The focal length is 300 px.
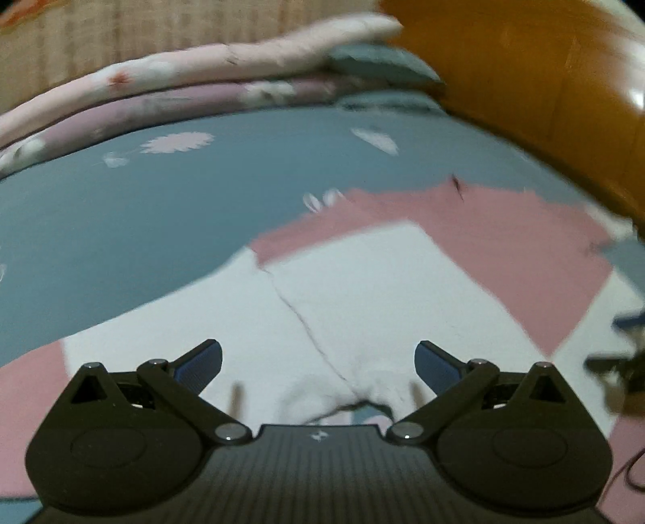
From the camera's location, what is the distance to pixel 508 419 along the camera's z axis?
53 millimetres

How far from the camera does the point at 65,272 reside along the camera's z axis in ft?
0.722

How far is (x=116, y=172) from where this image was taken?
1.281 ft

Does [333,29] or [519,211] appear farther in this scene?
[333,29]

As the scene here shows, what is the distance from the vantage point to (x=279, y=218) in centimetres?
29.2

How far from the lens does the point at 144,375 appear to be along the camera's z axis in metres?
0.076

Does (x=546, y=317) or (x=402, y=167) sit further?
(x=402, y=167)

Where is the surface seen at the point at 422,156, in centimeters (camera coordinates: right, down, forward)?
(17.2, -19.3, 45.6)

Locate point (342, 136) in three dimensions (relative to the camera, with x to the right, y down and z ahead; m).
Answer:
(0.041, -0.244, 0.504)

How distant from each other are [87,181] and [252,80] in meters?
0.534

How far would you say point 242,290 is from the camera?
213mm

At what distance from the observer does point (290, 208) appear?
0.305 metres

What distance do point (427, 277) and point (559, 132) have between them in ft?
2.540

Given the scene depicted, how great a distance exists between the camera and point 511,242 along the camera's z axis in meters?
0.276

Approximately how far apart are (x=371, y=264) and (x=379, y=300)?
38 mm

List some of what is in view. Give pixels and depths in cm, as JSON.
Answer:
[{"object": "quilts", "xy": [193, 76], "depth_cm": 61.3}]

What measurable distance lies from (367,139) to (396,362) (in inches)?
17.22

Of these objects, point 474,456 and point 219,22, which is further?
point 219,22
